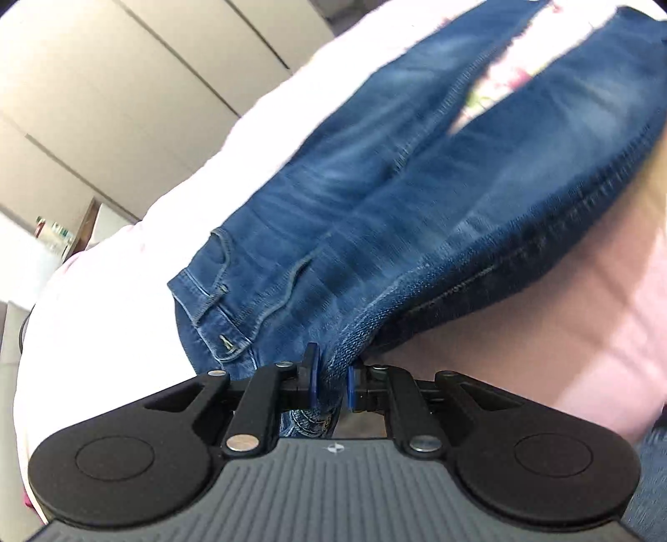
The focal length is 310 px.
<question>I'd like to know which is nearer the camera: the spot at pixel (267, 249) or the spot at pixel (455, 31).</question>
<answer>spot at pixel (267, 249)</answer>
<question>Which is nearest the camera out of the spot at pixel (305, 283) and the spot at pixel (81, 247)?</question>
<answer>spot at pixel (305, 283)</answer>
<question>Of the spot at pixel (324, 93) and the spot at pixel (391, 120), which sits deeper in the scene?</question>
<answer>spot at pixel (324, 93)</answer>
